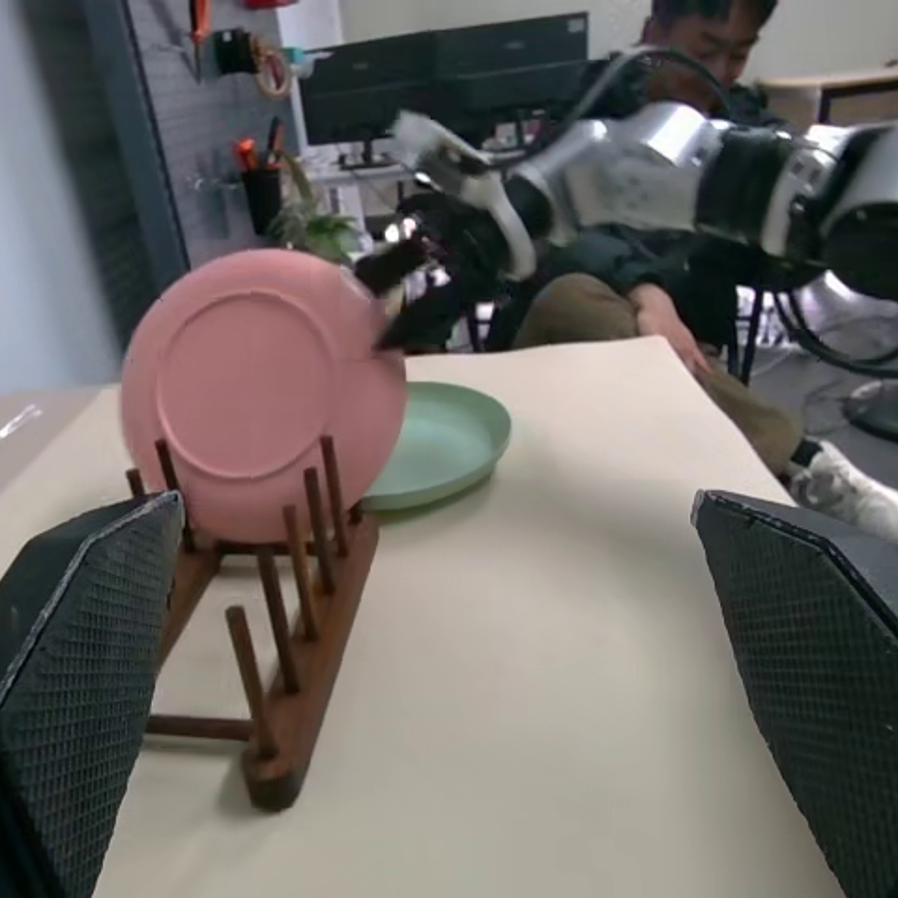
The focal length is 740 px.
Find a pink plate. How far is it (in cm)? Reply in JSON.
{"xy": [251, 363], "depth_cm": 44.6}
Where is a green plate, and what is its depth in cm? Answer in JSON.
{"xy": [455, 434], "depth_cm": 58.7}
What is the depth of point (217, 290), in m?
0.45
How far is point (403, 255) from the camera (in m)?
0.46
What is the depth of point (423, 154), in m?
0.42
